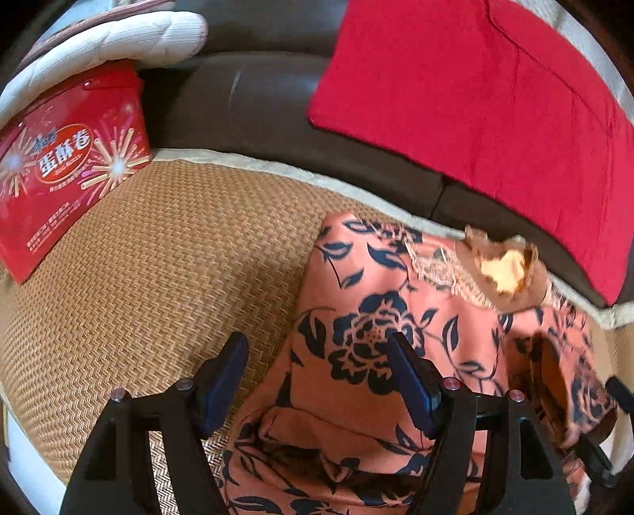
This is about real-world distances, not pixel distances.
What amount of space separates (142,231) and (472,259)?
362mm

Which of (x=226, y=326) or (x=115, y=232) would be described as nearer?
(x=226, y=326)

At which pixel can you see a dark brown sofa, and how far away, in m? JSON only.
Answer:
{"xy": [253, 91], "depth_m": 0.268}

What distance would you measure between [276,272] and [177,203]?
148 millimetres

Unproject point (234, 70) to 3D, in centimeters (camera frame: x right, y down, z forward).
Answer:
(-12.0, -30.0, 25.5)

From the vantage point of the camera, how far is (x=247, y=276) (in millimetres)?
190

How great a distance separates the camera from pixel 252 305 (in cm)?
17.7

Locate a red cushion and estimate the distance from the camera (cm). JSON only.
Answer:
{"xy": [487, 103], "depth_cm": 22.7}

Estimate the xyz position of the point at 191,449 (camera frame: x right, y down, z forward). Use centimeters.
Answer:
(-3.3, 4.6, 4.6)

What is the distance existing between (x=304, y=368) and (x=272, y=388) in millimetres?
23

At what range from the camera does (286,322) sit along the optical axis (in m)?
0.17

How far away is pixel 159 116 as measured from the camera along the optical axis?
28.9 centimetres

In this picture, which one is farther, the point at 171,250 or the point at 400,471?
the point at 171,250

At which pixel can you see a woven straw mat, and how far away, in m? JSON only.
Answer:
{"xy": [158, 253], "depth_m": 0.191}

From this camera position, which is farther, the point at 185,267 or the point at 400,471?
the point at 185,267

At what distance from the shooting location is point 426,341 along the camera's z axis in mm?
171

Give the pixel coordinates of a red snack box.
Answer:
[63,166]

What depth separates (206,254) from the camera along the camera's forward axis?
19.6 centimetres

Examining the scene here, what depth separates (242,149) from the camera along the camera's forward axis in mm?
318

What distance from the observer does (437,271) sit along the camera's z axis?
0.728ft

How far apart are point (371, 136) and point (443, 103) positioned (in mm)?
124
